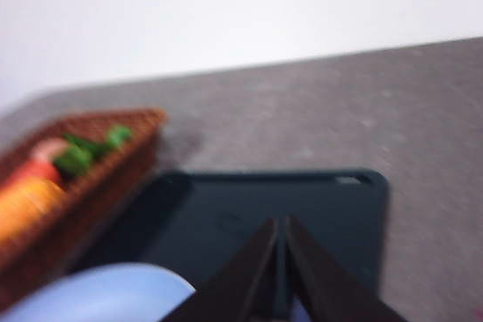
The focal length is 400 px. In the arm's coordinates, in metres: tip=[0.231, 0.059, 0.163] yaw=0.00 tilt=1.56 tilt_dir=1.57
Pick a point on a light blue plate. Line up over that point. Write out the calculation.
Light blue plate: pixel (114, 300)
Where the gripper would land: below the picture
Offset right in the picture ~ -0.161 m
Offset up in the picture ~ 0.129 m
Picture right, in the arm's axes = (cos(yaw), sin(yaw)) = (cos(0.00), sin(0.00)) = (1.000, 0.000)
Picture up, in the arm's axes = (-sin(yaw), cos(yaw)) = (0.000, 1.000)
Move = offset right * picture right + offset up * picture up = -0.161 * (1.000, 0.000) + 0.129 * (0.000, 1.000) = (-0.161, 0.129) m
Goal = tip + move = (0.231, 0.059) + (-0.161, 0.129) = (0.070, 0.188) m
Length of the move = sqrt((-0.161)**2 + 0.129**2) = 0.206 m
Lined up already (within 0.02 m)? 0.206 >= 0.02, so no
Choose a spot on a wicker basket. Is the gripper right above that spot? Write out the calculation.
Wicker basket: pixel (22, 265)
Where the gripper would land: below the picture
Offset right in the picture ~ -0.238 m
Offset up in the picture ~ 0.155 m
Picture right, in the arm's axes = (cos(yaw), sin(yaw)) = (cos(0.00), sin(0.00)) = (1.000, 0.000)
Picture up, in the arm's axes = (-sin(yaw), cos(yaw)) = (0.000, 1.000)
Move = offset right * picture right + offset up * picture up = -0.238 * (1.000, 0.000) + 0.155 * (0.000, 1.000) = (-0.238, 0.155) m
Goal = tip + move = (0.231, 0.059) + (-0.238, 0.155) = (-0.007, 0.214) m
Length of the move = sqrt((-0.238)**2 + 0.155**2) = 0.284 m
Lined up (within 0.02 m)? 0.284 >= 0.02, so no
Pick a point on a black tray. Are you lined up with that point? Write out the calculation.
Black tray: pixel (186, 223)
Where the gripper would land: below the picture
Offset right in the picture ~ -0.120 m
Offset up in the picture ~ 0.207 m
Picture right, in the arm's axes = (cos(yaw), sin(yaw)) = (cos(0.00), sin(0.00)) = (1.000, 0.000)
Picture up, in the arm's axes = (-sin(yaw), cos(yaw)) = (0.000, 1.000)
Move = offset right * picture right + offset up * picture up = -0.120 * (1.000, 0.000) + 0.207 * (0.000, 1.000) = (-0.120, 0.207) m
Goal = tip + move = (0.231, 0.059) + (-0.120, 0.207) = (0.111, 0.266) m
Length of the move = sqrt((-0.120)**2 + 0.207**2) = 0.239 m
Lined up (within 0.02 m)? 0.239 >= 0.02, so no
